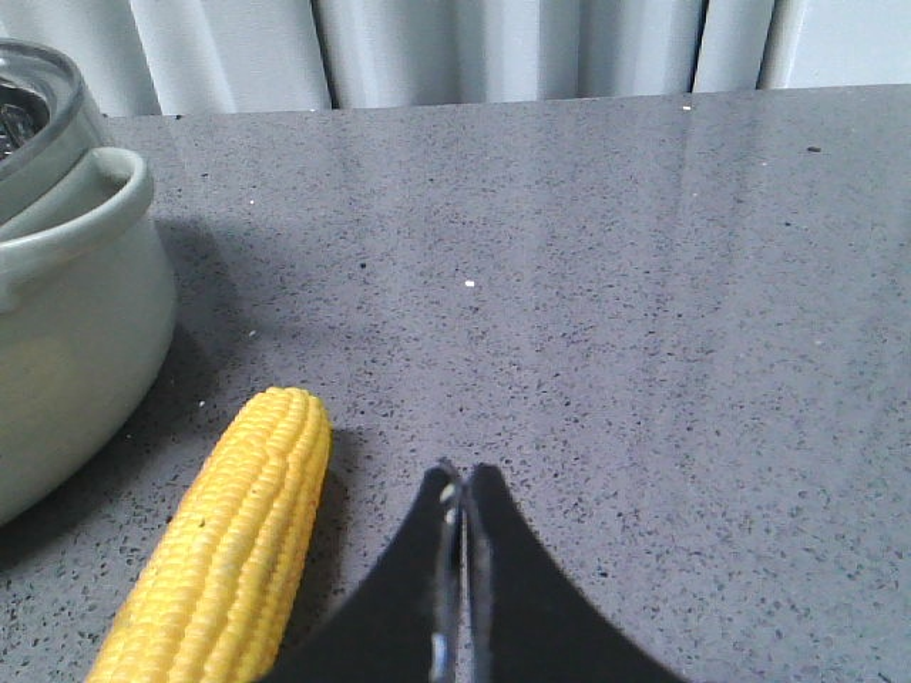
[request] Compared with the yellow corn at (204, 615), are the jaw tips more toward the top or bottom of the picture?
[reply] top
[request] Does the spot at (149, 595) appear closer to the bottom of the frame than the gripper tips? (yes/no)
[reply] yes
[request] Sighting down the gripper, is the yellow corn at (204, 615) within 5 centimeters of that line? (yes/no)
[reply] no
